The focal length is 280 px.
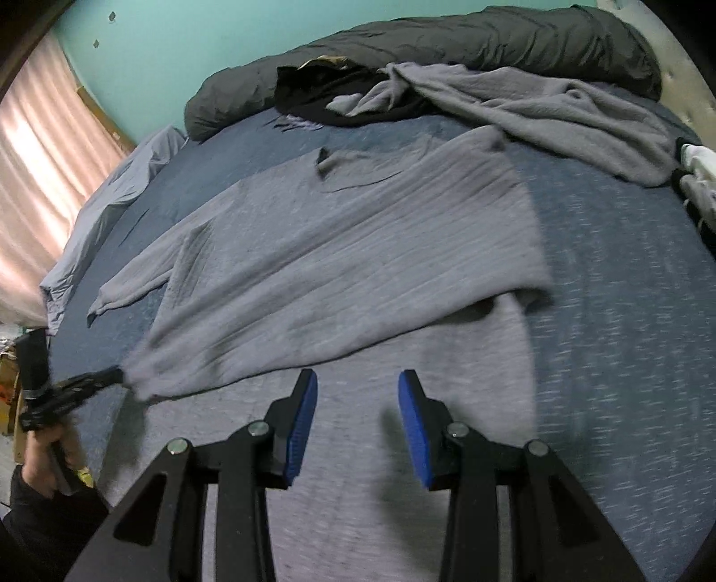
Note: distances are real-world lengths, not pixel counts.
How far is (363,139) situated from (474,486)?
48.8 cm

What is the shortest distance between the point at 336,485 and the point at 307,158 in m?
0.43

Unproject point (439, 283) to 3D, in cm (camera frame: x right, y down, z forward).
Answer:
(6.6, -1.8, 21.0)

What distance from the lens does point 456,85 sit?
0.32 metres

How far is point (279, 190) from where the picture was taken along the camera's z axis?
363 millimetres

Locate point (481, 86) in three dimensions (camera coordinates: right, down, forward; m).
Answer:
(0.198, -0.347, 0.297)

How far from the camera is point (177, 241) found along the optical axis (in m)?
0.37

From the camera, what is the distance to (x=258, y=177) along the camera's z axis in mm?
409

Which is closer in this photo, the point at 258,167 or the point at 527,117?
the point at 527,117

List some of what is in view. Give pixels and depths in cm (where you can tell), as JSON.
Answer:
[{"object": "black garment", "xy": [322, 94], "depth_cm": 54.6}, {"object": "curtain", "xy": [36, 157]}]

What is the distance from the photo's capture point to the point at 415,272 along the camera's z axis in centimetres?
22.4

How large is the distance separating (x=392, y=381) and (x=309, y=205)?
9.58 inches

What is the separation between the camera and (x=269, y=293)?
0.884 ft

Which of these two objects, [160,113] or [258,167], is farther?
[160,113]

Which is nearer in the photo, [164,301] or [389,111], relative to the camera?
[164,301]

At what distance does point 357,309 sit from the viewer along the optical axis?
0.23 meters

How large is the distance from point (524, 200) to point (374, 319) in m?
0.18

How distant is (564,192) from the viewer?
0.739 feet
